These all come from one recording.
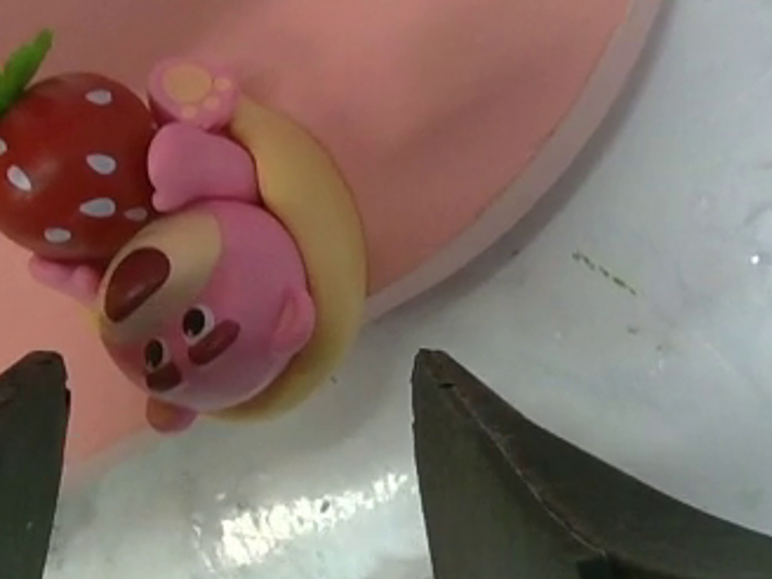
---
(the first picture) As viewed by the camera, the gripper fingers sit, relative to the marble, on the left.
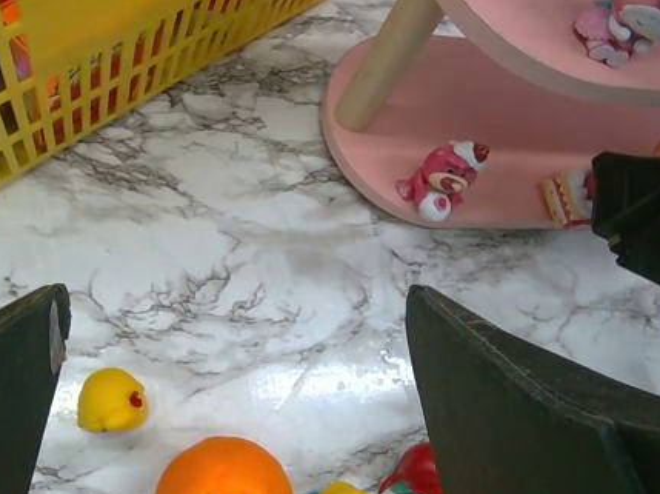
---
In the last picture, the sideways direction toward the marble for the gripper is left.
